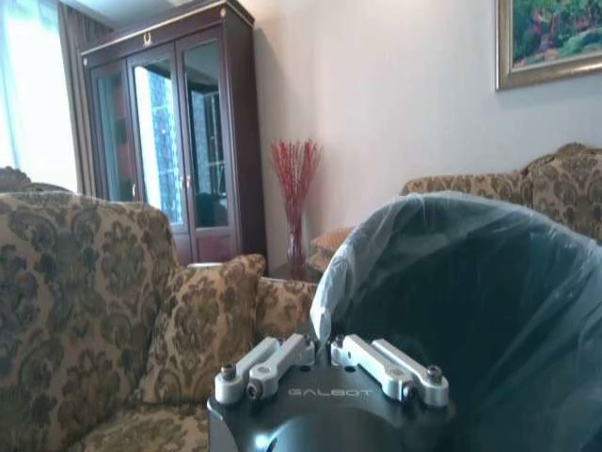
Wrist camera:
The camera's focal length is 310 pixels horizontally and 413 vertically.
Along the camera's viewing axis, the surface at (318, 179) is 2.56 m out.
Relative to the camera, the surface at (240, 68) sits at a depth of 2.45 m.
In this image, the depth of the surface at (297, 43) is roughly 2.54 m.
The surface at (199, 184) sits 2.51 m from the camera.
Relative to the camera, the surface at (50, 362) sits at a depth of 0.86 m.
